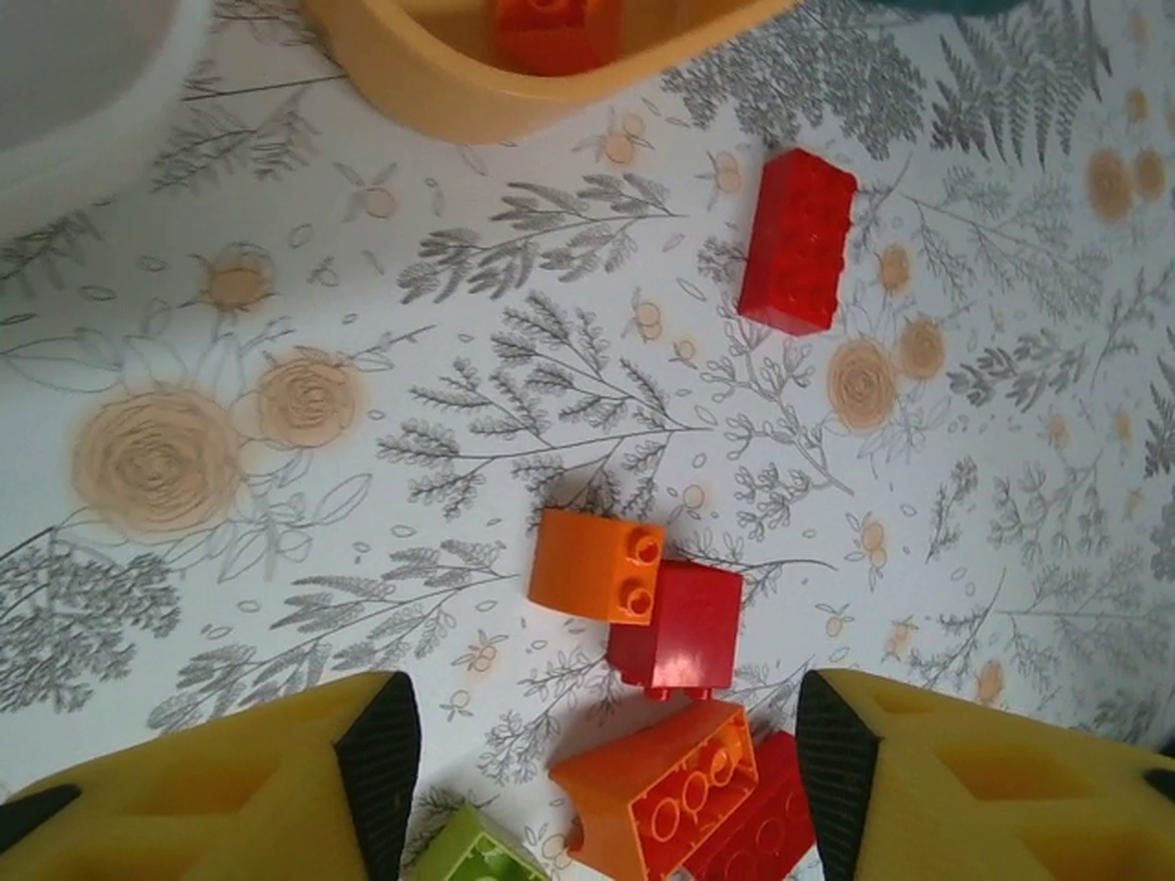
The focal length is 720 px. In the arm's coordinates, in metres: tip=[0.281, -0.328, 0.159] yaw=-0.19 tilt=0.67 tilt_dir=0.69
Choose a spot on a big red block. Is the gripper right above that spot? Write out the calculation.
Big red block: at (557, 37)
Where the gripper would land: (395, 574)
Offset right in the image ≈ 0.041 m
Offset up in the image ≈ 0.163 m
Image right, in the arm's axes = (cos(yaw), sin(yaw)) = (cos(-0.19), sin(-0.19)) = (0.982, -0.189)
Image up, in the arm's axes = (-sin(yaw), cos(yaw)) = (0.189, 0.982)
Move = offset right × image right + offset up × image up = 0.041 × (0.982, -0.189) + 0.163 × (0.189, 0.982) = (0.071, 0.152) m
New position = tip + move = (0.281, -0.328) + (0.071, 0.152) = (0.352, -0.176) m
Length of the move = √(0.071² + 0.152²) = 0.168 m
Lined up (within 0.02 m)? 0.168 ≥ 0.02, so no
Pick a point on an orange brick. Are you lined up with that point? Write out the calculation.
Orange brick: at (597, 564)
Where the gripper would land: (395, 574)
Offset right in the image ≈ 0.056 m
Offset up in the image ≈ 0.003 m
Image right, in the arm's axes = (cos(yaw), sin(yaw)) = (cos(-0.19), sin(-0.19)) = (0.982, -0.189)
Image up, in the arm's axes = (-sin(yaw), cos(yaw)) = (0.189, 0.982)
Move = offset right × image right + offset up × image up = 0.056 × (0.982, -0.189) + 0.003 × (0.189, 0.982) = (0.056, -0.008) m
New position = tip + move = (0.281, -0.328) + (0.056, -0.008) = (0.337, -0.336) m
Length of the move = √(0.056² + (-0.008)²) = 0.057 m
Lined up (within 0.02 m)? 0.057 ≥ 0.02, so no
